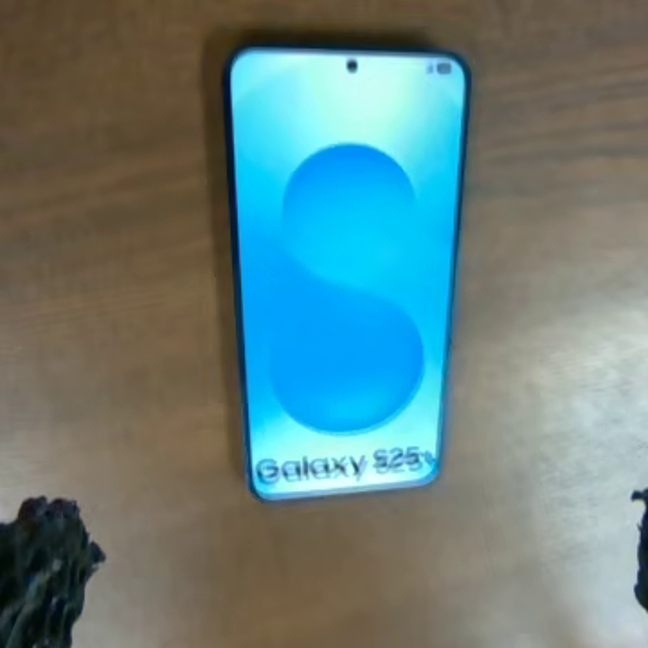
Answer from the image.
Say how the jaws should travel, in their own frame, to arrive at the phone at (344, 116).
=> Travel 0.6 cm left, 5.1 cm up and 11.6 cm forward.
